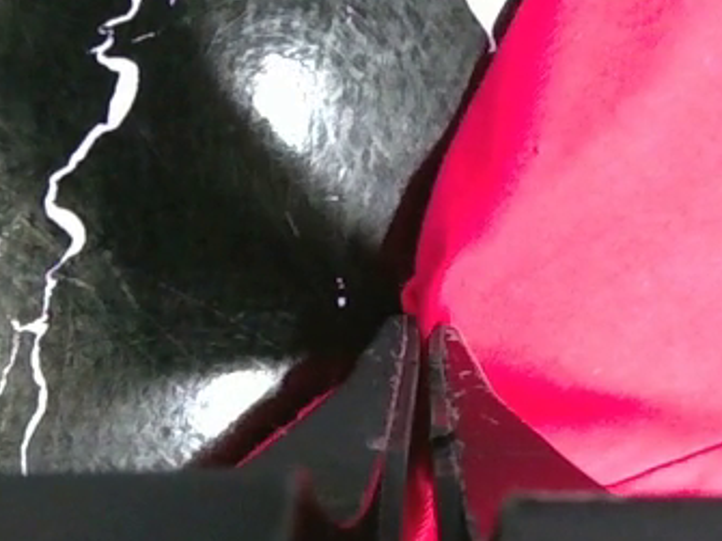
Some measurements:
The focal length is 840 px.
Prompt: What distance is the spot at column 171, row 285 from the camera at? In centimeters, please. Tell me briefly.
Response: Depth: 13.6 cm.

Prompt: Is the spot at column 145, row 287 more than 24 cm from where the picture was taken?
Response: Nope

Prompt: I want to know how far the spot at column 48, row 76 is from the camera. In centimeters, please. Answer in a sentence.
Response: The spot at column 48, row 76 sits about 11.7 cm away.

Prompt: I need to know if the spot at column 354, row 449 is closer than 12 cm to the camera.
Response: Yep

